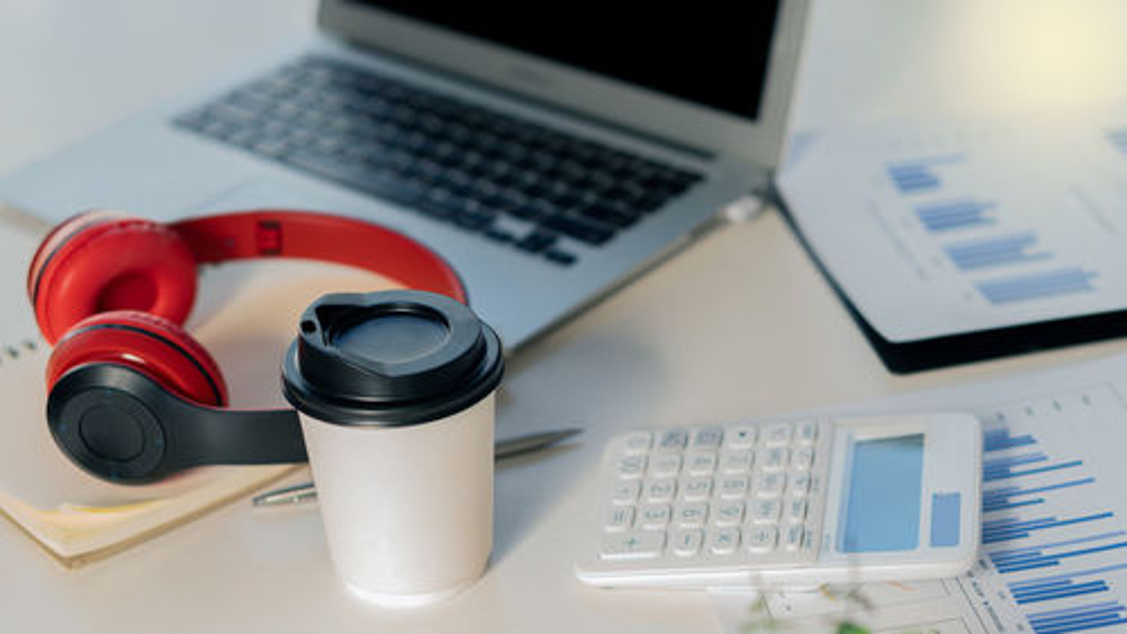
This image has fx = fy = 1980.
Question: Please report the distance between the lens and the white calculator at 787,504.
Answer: Approximately 723mm.

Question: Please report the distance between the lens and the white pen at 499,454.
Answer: Approximately 777mm.

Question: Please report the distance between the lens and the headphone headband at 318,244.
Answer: Approximately 874mm.

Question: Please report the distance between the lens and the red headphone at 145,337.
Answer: Approximately 721mm.

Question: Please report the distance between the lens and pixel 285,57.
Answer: Approximately 1093mm.

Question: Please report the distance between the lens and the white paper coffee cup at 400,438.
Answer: Approximately 658mm.

